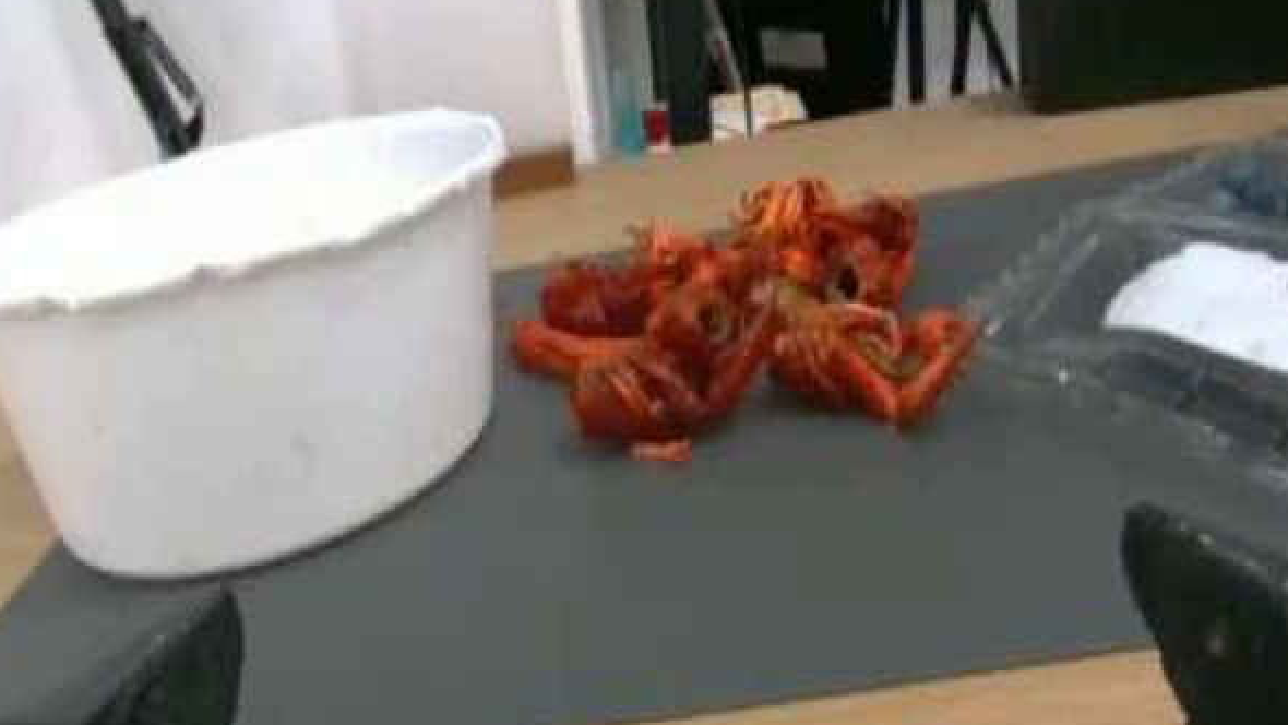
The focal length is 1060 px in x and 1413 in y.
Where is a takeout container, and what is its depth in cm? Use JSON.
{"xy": [234, 339], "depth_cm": 34.6}
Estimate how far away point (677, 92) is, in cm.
96.8
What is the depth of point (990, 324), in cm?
43.2
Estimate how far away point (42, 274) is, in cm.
44.8
